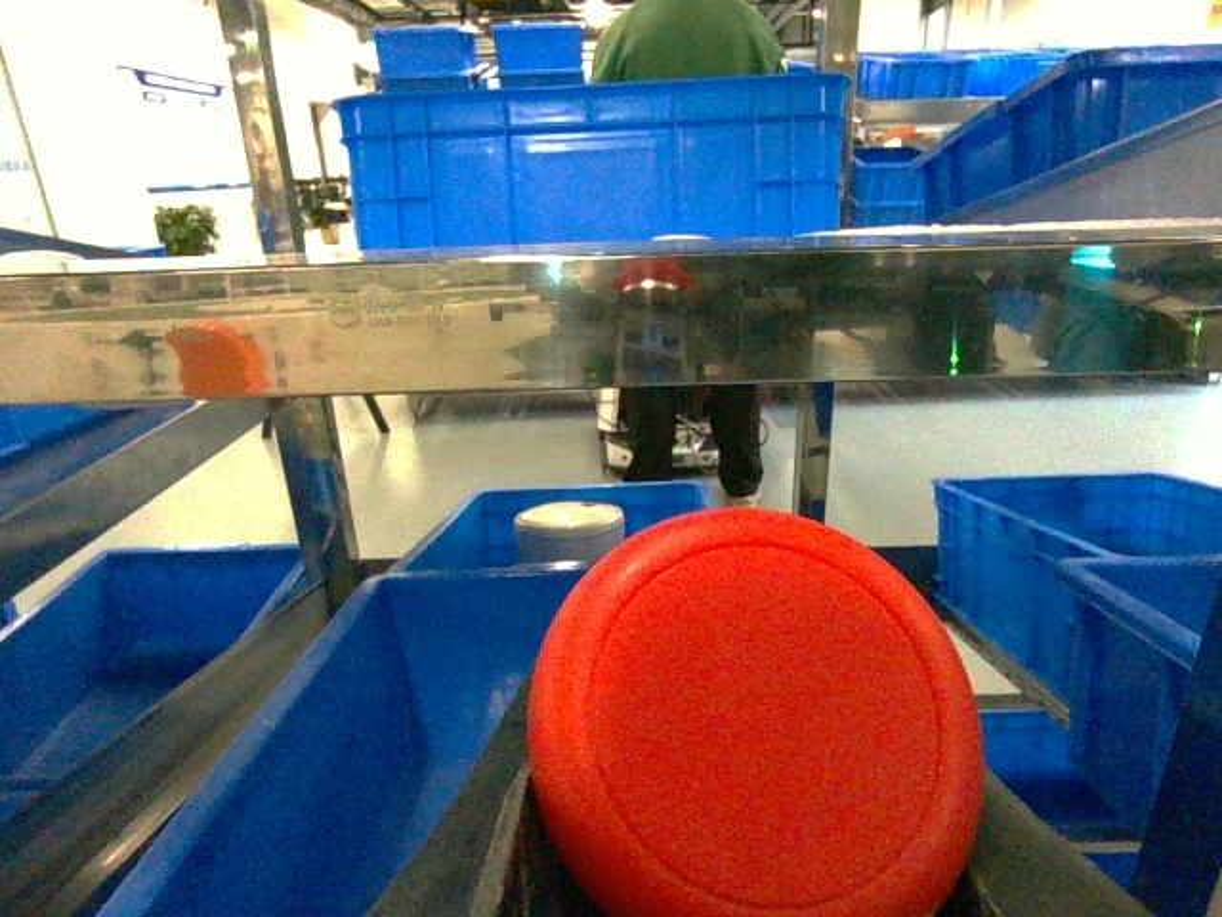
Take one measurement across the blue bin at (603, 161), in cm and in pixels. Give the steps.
True size ≈ 40.1 cm
Opposite edges: (354, 170), (841, 154)
Size in pixels = √((841 − 354)² + (170 − 154)²) = 487 px
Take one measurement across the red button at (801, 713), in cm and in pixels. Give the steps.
True size ≈ 3.8 cm
Opposite edges: (531, 713), (976, 713)
Size in pixels = 976 − 531 = 445 px
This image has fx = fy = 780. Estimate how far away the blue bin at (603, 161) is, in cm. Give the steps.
Distance = focal length × true size / size in pixels = 780 × 40.1 / 487 = 64.2 cm
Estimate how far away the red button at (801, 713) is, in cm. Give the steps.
Distance = focal length × true size / size in pixels = 780 × 3.8 / 445 = 6.7 cm
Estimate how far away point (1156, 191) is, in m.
0.354
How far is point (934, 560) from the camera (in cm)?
109.1
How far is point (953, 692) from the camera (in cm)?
6.6
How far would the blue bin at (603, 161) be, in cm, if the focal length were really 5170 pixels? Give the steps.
Distance = focal length × true size / size in pixels = 5170 × 40.1 / 487 = 425.7 cm
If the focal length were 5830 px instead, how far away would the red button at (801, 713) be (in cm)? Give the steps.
Distance = focal length × true size / size in pixels = 5830 × 3.8 / 445 = 49.8 cm
